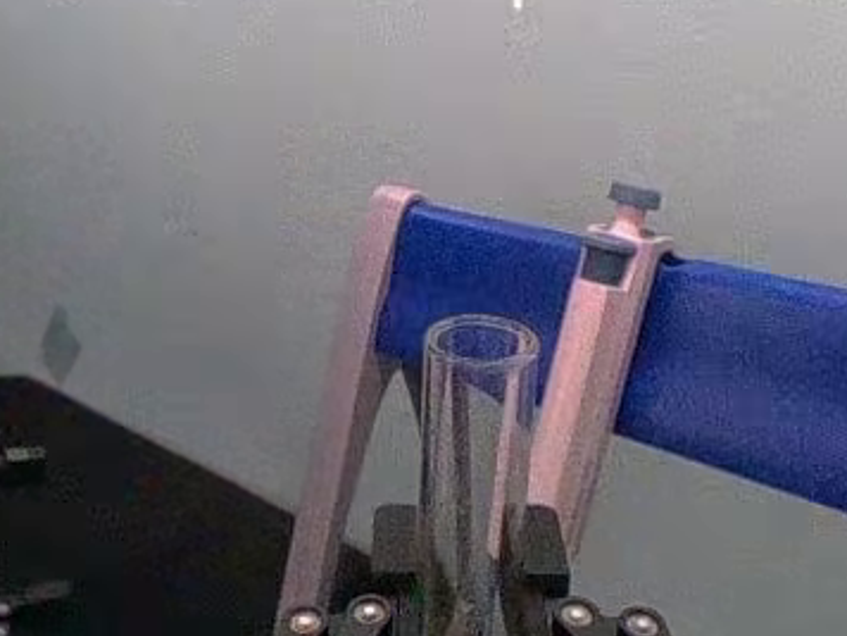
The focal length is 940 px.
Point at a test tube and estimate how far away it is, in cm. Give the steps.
Position in the image: (472, 341)
Edge pixels: (419, 517), (519, 521)
Size in the image = √((519 - 419)² + (521 - 517)²) = 100 px
Real size ≈ 1.5 cm
Depth = focal length · real size / size in the image = 940 · 1.5 / 100 = 14.1 cm
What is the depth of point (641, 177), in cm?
46.3
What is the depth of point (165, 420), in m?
0.777
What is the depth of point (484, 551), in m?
0.140
